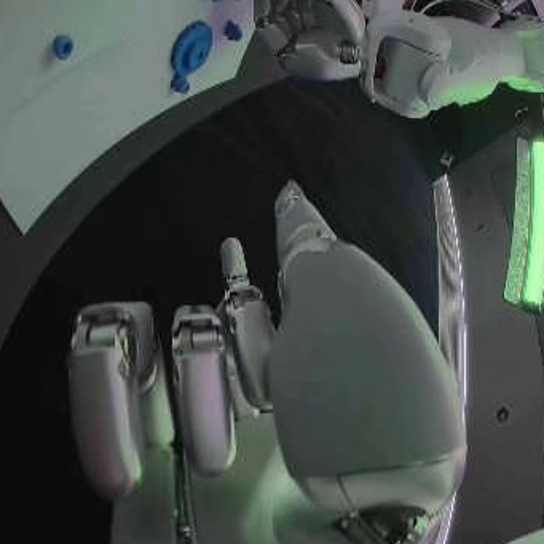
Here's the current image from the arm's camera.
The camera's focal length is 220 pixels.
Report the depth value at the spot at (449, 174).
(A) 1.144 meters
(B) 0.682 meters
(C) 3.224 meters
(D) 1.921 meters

(D)

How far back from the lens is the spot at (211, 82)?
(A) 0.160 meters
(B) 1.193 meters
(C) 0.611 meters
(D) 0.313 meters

(D)

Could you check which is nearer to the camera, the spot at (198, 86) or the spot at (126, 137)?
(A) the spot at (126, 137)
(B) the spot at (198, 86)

(A)

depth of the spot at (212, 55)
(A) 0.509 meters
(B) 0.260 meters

(B)

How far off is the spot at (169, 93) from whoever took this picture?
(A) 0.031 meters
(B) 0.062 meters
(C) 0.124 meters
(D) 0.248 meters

(D)

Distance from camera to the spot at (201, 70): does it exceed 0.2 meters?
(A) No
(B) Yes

(B)

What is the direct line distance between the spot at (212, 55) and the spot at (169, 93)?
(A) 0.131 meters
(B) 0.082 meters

(B)

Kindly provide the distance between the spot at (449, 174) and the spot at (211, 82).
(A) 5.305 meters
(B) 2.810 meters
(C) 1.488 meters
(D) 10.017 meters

(B)

